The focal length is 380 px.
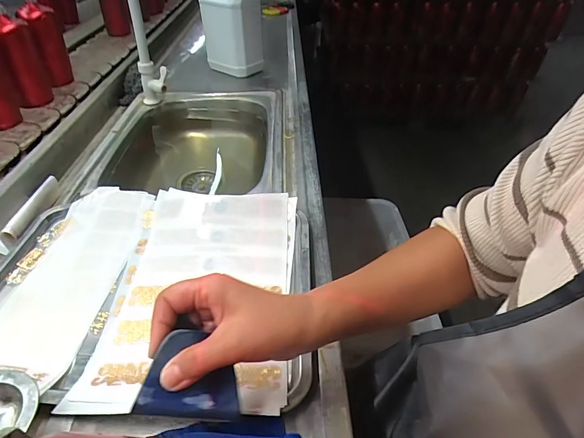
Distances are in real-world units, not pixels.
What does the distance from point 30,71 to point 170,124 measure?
316mm

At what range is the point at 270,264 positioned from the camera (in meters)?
0.45

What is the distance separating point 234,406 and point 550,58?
2.63 m

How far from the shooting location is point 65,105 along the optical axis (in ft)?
2.60

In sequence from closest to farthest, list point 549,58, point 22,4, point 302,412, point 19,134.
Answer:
point 302,412
point 19,134
point 22,4
point 549,58

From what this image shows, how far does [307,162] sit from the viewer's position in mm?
643

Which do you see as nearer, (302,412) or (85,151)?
(302,412)

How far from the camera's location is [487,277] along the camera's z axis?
0.35m

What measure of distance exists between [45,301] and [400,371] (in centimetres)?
41.5

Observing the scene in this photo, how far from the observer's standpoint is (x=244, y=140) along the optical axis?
856mm

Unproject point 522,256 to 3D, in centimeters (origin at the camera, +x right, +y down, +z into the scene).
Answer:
(18.3, 3.0, 31.7)

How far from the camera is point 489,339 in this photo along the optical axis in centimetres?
21.7

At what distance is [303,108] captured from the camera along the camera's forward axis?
80.1cm

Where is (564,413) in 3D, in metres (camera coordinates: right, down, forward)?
(0.124, 0.090, 0.183)

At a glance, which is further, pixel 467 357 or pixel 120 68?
pixel 120 68

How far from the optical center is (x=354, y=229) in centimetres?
124.5

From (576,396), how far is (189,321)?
0.775ft

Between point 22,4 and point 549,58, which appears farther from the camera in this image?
point 549,58

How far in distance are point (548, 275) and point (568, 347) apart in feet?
0.17

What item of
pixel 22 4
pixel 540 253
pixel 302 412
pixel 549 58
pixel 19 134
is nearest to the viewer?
pixel 540 253

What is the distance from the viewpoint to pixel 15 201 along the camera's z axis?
559mm

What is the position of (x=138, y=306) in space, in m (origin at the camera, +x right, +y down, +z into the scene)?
(-0.172, 0.098, 0.408)

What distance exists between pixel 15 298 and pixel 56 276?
49mm
